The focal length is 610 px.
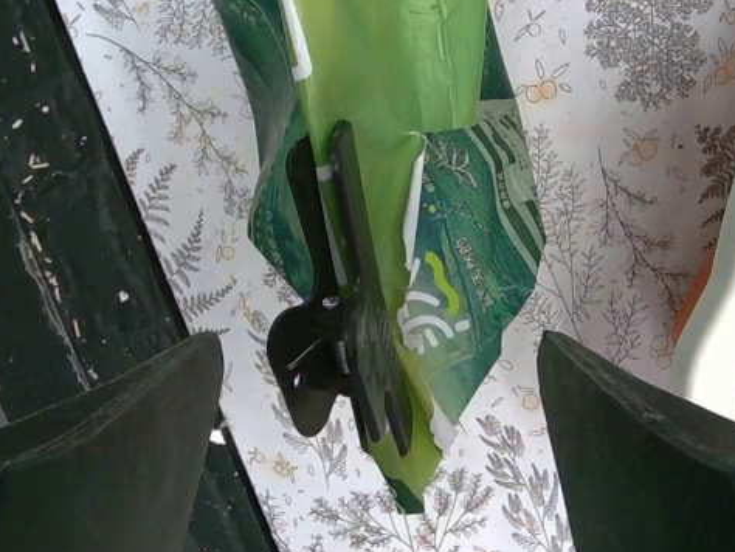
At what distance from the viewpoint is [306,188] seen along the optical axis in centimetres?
14.2

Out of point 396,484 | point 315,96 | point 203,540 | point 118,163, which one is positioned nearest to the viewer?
point 315,96

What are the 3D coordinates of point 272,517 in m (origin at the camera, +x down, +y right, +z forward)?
(0.142, -0.056, 0.360)

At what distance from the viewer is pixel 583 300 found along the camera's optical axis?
0.329m

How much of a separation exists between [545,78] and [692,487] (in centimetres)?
27.9

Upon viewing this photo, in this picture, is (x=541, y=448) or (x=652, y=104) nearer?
(x=652, y=104)

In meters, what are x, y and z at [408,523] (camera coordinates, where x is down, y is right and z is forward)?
(0.144, 0.024, 0.355)

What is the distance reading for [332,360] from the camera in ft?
0.491

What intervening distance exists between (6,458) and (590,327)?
30.4 cm

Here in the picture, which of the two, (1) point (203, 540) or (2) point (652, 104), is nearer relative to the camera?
(2) point (652, 104)

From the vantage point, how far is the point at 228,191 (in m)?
0.337

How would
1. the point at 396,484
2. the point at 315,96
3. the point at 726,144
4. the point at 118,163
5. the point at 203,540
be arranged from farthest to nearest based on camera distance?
the point at 203,540, the point at 118,163, the point at 726,144, the point at 396,484, the point at 315,96

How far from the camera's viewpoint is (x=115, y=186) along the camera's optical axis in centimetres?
34.5

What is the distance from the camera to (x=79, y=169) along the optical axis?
0.344 meters

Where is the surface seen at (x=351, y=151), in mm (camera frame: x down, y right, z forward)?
(-30, -4, 145)

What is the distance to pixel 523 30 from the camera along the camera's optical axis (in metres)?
0.312

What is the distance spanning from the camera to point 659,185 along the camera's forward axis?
0.317 m

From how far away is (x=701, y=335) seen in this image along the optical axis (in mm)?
220

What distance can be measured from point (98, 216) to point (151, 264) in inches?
1.58

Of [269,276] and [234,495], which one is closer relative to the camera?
[269,276]

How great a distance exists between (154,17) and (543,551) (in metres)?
0.369

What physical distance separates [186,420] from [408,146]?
8.9 centimetres

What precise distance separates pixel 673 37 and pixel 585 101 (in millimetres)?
55
